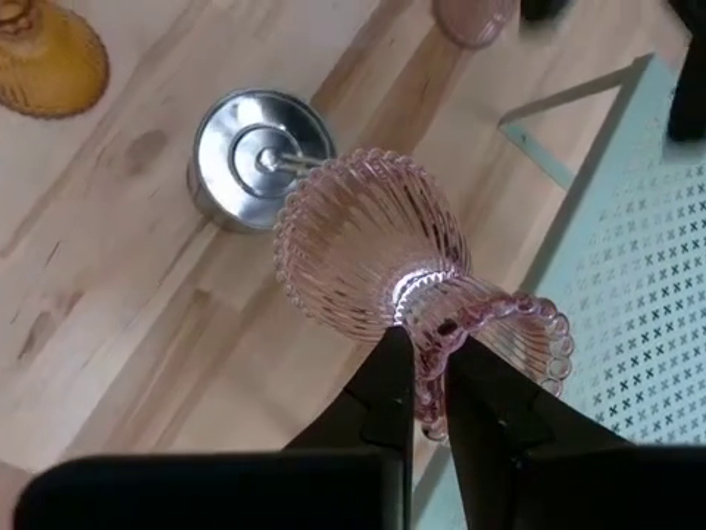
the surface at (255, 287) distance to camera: 0.347 meters.
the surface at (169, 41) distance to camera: 0.322 meters.
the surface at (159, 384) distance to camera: 0.328 meters.
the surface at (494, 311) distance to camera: 0.098 meters.
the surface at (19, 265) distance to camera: 0.300 meters.
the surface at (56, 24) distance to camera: 0.263 meters.
